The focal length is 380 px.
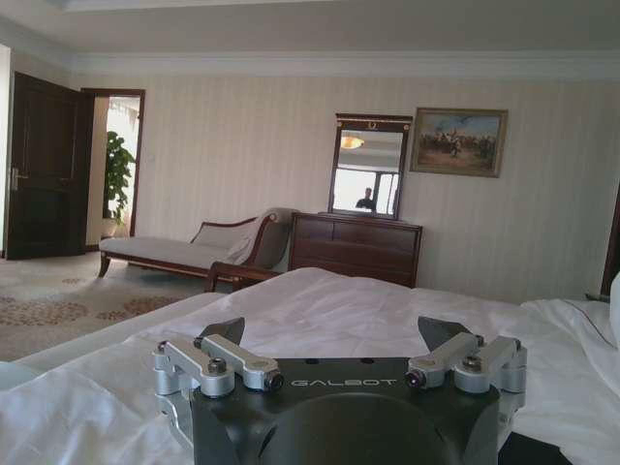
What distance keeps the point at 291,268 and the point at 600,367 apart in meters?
2.637

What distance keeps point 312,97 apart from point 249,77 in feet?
2.337

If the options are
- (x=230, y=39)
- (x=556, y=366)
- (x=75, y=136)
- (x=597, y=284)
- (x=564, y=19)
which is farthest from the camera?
(x=75, y=136)

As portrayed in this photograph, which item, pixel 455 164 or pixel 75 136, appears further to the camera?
pixel 75 136

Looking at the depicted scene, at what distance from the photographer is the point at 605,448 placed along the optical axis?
0.602 meters

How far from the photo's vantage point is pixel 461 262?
11.335 feet

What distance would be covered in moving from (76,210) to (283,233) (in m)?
2.687

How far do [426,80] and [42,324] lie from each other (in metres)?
3.533

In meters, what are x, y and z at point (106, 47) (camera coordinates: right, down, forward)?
(-2.210, -2.037, 4.092)

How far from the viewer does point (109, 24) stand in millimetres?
3501

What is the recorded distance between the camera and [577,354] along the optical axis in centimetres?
101.9

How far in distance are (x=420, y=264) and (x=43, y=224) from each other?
3995 millimetres

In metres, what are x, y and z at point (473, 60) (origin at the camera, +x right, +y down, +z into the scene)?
(1.422, -1.552, 3.343)

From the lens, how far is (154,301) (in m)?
3.086

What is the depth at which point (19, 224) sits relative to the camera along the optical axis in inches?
154.57

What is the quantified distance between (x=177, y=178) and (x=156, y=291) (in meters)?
1.361

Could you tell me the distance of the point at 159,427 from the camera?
1.714 feet

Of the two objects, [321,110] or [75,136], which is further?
[75,136]

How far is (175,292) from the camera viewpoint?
3.435 m

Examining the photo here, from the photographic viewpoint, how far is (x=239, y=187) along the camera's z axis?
3977 millimetres

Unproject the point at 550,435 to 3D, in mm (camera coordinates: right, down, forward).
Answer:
(403, 335, 640)

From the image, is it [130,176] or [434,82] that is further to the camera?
[130,176]

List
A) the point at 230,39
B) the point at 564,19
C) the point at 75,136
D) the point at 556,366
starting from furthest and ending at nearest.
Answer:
the point at 75,136, the point at 230,39, the point at 564,19, the point at 556,366
